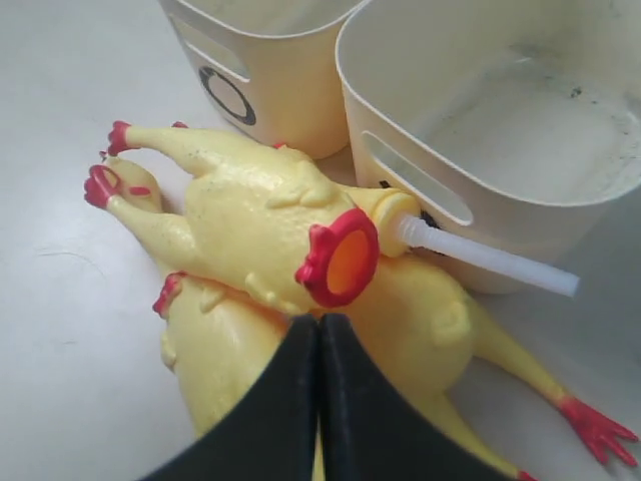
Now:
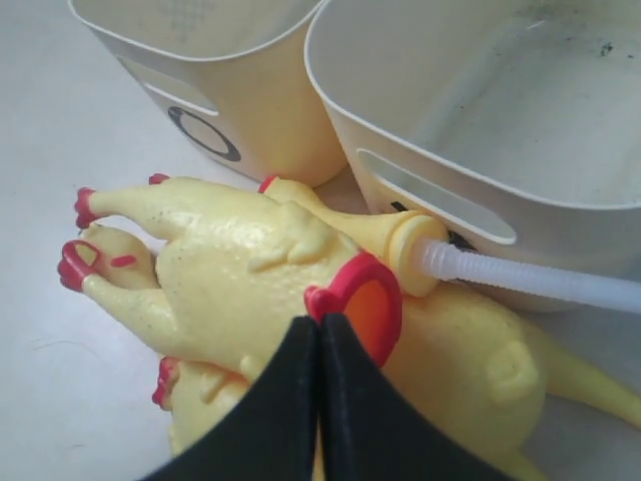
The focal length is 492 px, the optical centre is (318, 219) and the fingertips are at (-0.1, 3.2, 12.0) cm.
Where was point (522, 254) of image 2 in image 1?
[474, 234]
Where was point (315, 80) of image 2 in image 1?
[342, 70]
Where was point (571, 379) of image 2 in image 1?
[493, 343]
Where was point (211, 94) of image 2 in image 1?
[249, 64]
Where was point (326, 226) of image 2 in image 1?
[332, 183]
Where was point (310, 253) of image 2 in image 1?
[319, 199]
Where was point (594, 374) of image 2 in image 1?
[511, 342]
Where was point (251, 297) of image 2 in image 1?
[264, 227]
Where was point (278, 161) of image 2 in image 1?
[288, 132]
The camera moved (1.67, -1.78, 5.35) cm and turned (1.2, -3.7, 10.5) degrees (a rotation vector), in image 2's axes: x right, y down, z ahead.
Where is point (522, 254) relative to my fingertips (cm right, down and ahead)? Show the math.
In image 1: (474, 234)
Lens distortion: small
With the camera's turn undone = (474, 234) rotated by (-1.2, 3.7, -10.5) degrees = (511, 212)
Disparity in y = 212 - 254 = -42 px
Pixels from centre = 212 - 219 = -7 px
Depth = (focal length * move down - pixels from centre * move ahead) / disparity = (492 * (-1.78) - (-7) * 5.35) / (-42) = (-875.76 - (-37.45)) / (-42) = -838.31 / (-42) = 20.0 cm
Right of the camera = (x - centre x) * depth / focal length = (522 - 318) * 20.0 / 492 = 8.3 cm
Down from the camera = (y - centre y) * depth / focal length = (254 - 219) * 20.0 / 492 = 1.4 cm
Offset = (right, down, depth) - fingertips = (8.3, 1.4, 20.0) - (-0.1, 3.2, 12.0) = (8.4, -1.8, 8.0) cm
If I closed now, would that point be between the fingertips? no
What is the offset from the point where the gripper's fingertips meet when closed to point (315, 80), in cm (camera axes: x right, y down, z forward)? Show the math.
In image 1: (342, 70)
Lens distortion: small
With the camera's turn undone = (342, 70) rotated by (-1.2, 3.7, -10.5) degrees = (347, 76)
Disparity in x = 347 - 315 = 32 px
Pixels from centre = 347 - 318 = 29 px
Depth = (focal length * move right - pixels from centre * move ahead) / disparity = (492 * 1.67 - 29 * 5.35) / 32 = (821.64 - 155.15) / 32 = 666.49 / 32 = 20.8 cm
Right of the camera = (x - centre x) * depth / focal length = (315 - 318) * 20.8 / 492 = -0.1 cm
Down from the camera = (y - centre y) * depth / focal length = (80 - 219) * 20.8 / 492 = -5.9 cm
Offset = (right, down, depth) - fingertips = (-0.1, -5.9, 20.8) - (-0.1, 3.2, 12.0) = (0.0, -9.1, 8.8) cm
If I closed now, would that point be between the fingertips? no
